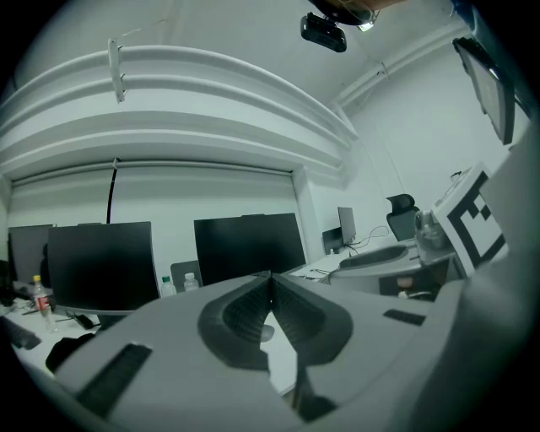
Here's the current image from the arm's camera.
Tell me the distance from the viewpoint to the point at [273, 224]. 25.3 inches.
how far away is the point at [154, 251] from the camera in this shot 25.8 inches.
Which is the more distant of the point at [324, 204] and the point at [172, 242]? The point at [324, 204].
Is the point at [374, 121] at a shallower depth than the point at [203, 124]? No.
